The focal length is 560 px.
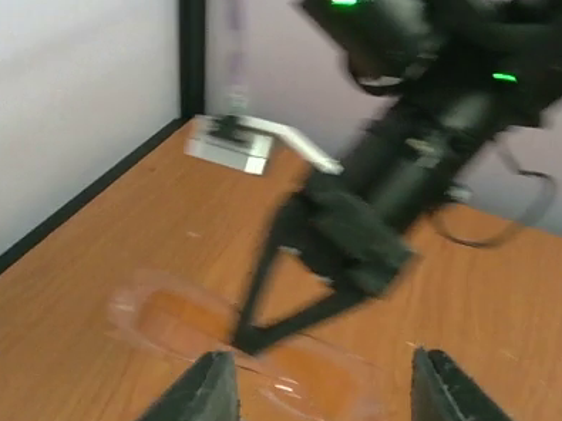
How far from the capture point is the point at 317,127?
0.79 meters

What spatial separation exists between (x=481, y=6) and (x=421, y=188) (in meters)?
0.09

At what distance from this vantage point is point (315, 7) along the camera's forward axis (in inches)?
10.21

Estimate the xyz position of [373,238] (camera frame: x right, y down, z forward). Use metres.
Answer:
(0.041, 0.012, 0.247)

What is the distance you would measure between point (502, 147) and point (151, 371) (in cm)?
49.2

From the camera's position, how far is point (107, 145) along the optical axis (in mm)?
705

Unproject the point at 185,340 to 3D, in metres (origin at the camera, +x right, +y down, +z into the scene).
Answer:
(-0.085, 0.116, 0.511)

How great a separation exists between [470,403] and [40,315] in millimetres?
514

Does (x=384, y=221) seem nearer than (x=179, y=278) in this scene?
Yes

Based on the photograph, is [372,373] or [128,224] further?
[128,224]

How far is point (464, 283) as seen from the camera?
23.33 inches

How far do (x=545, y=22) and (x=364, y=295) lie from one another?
14.8 cm

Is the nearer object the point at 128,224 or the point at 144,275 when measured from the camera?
the point at 144,275

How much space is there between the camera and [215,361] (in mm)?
90

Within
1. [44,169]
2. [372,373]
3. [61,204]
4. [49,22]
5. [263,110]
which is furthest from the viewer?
[263,110]

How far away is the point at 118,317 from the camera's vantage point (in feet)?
1.72

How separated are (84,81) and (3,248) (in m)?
0.20

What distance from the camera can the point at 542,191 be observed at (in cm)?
69.8

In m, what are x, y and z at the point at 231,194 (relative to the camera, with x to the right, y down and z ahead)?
(-0.059, -0.020, 0.678)

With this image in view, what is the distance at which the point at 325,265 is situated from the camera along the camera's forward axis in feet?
0.90

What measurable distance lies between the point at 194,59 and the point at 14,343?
0.46 metres

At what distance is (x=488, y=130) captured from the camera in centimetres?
27.0

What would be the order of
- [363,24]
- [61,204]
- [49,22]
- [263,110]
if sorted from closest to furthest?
[363,24] → [49,22] → [61,204] → [263,110]
